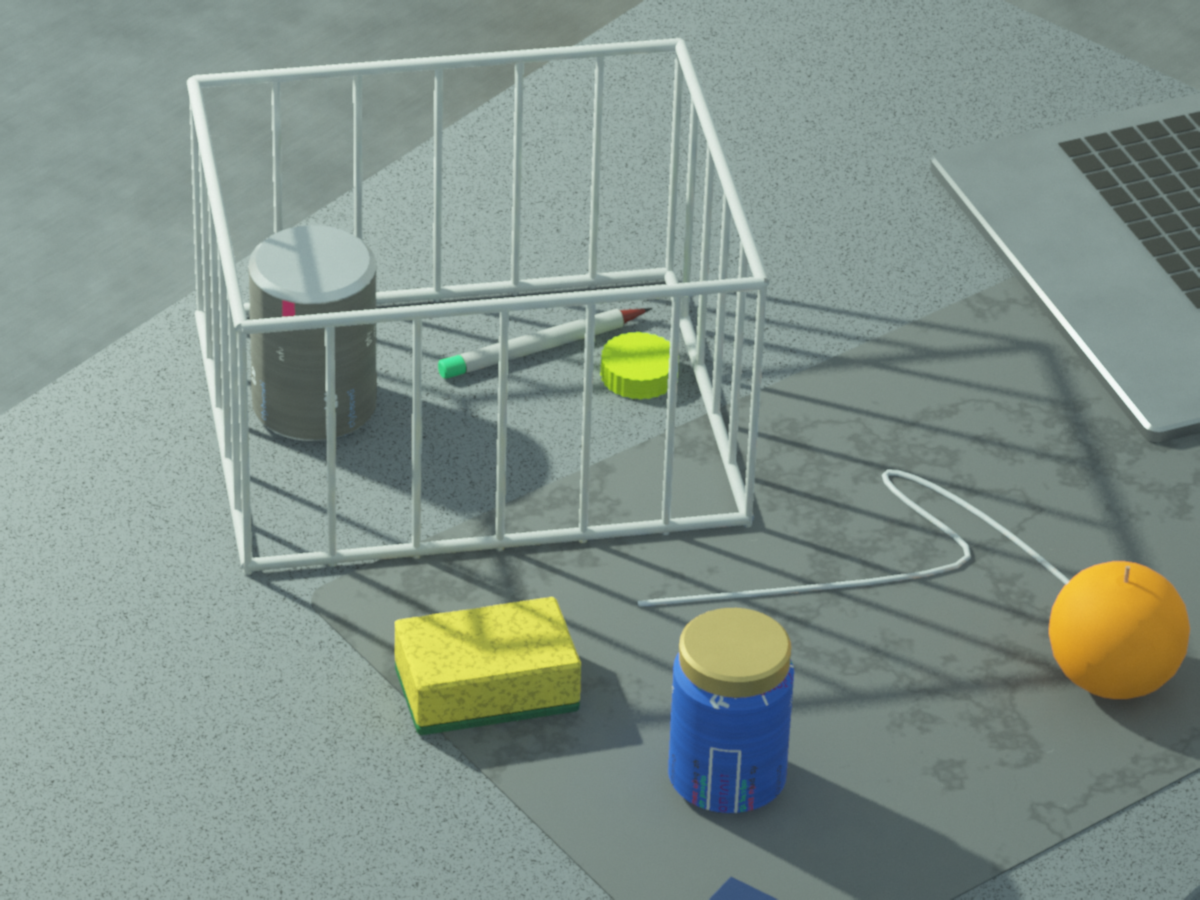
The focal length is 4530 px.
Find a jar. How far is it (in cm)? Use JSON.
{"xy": [731, 711], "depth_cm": 238.4}
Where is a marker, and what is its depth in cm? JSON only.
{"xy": [536, 342], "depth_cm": 274.0}
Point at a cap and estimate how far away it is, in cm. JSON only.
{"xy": [636, 365], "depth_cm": 271.7}
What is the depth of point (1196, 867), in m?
2.418
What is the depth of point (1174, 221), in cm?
285.0
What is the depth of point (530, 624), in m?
2.499
